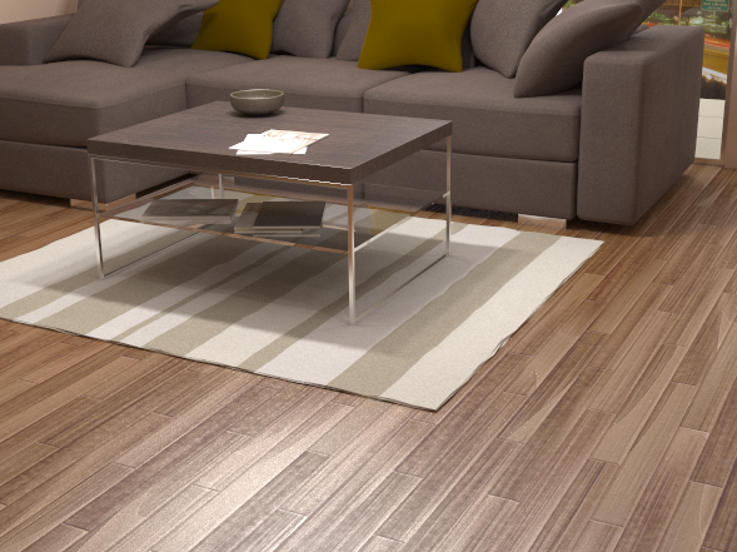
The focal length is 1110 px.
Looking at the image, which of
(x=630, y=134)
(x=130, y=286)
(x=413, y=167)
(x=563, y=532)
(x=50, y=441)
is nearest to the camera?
(x=563, y=532)

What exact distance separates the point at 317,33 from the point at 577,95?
1.75 m

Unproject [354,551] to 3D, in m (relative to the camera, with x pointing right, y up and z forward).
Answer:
(-0.03, -0.62, 2.53)

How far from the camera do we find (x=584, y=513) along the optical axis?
2676 millimetres

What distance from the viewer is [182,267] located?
14.5ft

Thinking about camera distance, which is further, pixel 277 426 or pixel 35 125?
pixel 35 125

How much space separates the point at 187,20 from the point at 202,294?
2650mm

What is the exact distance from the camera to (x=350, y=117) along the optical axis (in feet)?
14.5

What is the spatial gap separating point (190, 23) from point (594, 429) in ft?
13.2

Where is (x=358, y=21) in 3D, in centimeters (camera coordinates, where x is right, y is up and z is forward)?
(-5, 135, 584)

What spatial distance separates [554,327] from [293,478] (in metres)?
1.30

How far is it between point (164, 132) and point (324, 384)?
1379mm

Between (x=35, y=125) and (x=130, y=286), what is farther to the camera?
(x=35, y=125)

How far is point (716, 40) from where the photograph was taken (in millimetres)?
5743

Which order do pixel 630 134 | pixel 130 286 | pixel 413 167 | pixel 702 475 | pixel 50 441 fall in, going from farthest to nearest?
pixel 413 167
pixel 630 134
pixel 130 286
pixel 50 441
pixel 702 475

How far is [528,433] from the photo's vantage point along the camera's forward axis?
3062mm

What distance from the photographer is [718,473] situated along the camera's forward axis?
2.85 metres

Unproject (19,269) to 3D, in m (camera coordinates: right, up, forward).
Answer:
(-1.39, 0.03, 4.39)

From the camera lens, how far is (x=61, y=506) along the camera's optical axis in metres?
2.72

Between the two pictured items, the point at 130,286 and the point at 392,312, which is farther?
the point at 130,286

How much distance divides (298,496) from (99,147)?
1851mm

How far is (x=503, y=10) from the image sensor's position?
5220mm

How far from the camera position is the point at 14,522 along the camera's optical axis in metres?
2.65
